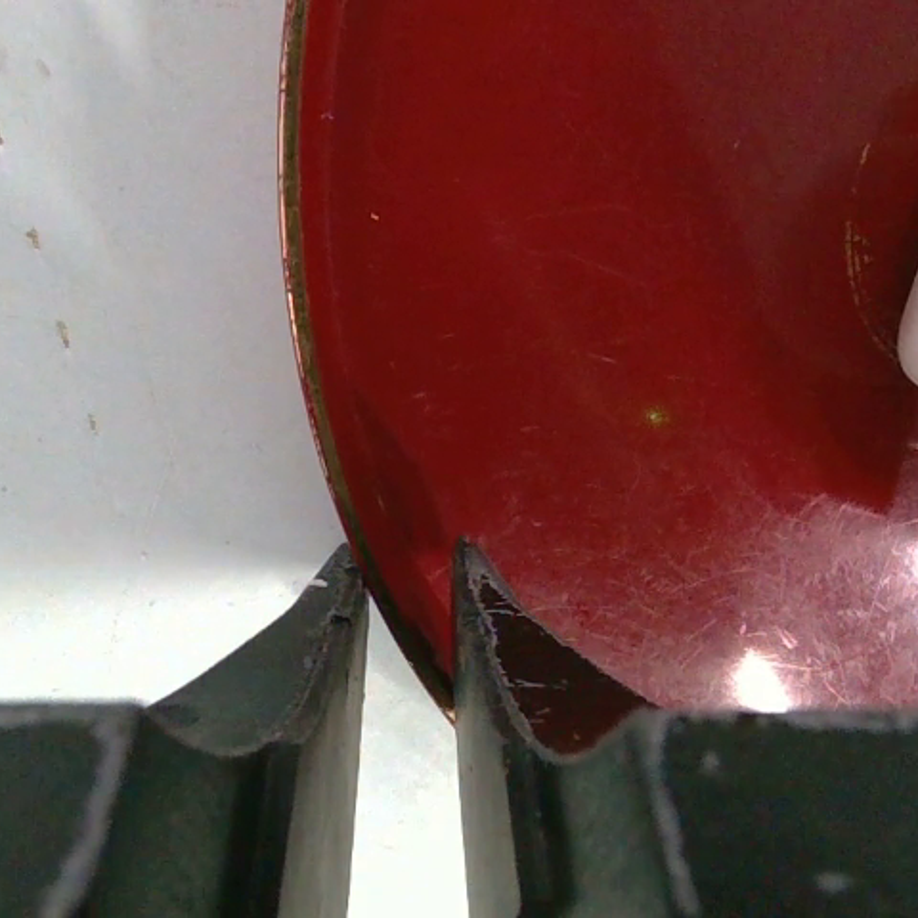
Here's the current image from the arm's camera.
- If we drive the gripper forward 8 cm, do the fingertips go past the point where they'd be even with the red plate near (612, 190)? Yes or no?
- Yes
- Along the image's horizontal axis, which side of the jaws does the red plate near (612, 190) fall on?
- Right
